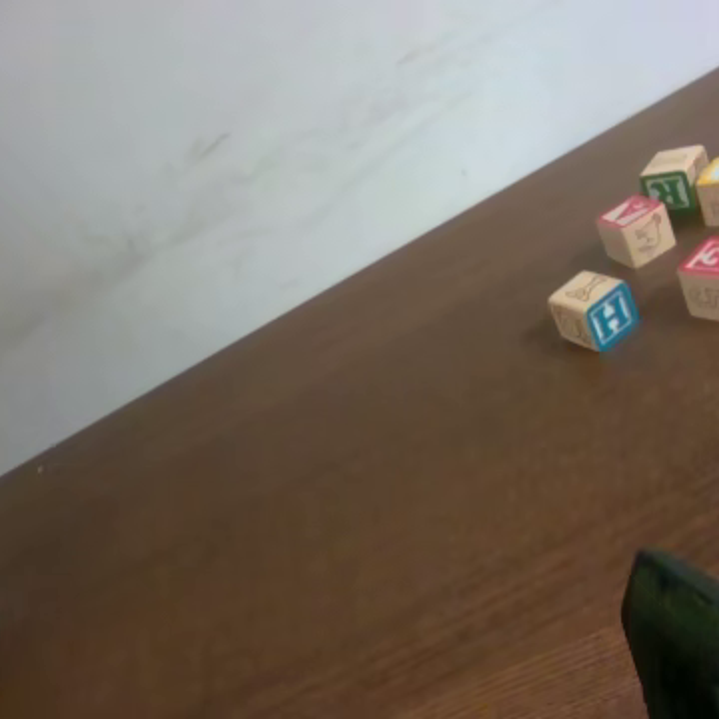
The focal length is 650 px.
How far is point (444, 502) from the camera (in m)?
0.33
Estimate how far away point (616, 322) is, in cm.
35.4
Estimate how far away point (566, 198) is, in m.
0.52
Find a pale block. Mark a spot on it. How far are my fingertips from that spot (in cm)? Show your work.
Where the fingertips would meet: at (307, 590), depth: about 9.5 cm
Pale block: at (634, 228), depth: about 38.5 cm
Ahead = object depth - fingertip depth = 38.5 - 9.5 = 29.0 cm
Right of the fingertips: about 19.2 cm
Down from the fingertips: about -11.3 cm
Distance = sqrt(ahead^2 + right^2 + down^2) = sqrt(29.0^2 + 19.2^2 + (-11.3)^2) = 36.6 cm
